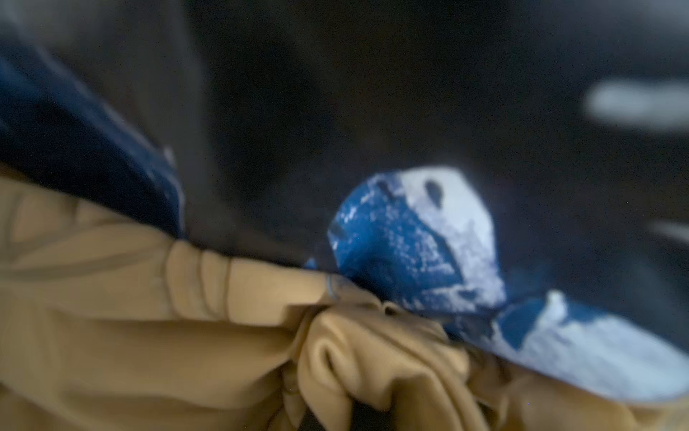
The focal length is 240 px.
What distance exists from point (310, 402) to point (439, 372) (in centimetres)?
3.4

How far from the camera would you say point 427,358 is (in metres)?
0.063

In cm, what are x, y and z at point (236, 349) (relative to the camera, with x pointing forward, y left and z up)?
(7.7, 3.4, -4.0)

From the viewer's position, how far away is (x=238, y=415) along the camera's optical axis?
7.6 centimetres

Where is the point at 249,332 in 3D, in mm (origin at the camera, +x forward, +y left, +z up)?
(80, 31, -37)

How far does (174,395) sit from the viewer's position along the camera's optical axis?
0.072 meters

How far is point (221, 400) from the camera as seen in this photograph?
73 millimetres

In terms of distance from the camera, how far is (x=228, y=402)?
7.3 cm

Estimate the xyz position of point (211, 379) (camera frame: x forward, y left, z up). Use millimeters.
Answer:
(72, 39, -46)

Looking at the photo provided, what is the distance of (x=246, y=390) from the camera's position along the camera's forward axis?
7.5cm

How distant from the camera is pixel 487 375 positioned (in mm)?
72

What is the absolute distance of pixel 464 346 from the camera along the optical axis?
0.076 m

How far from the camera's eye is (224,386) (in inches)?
2.89
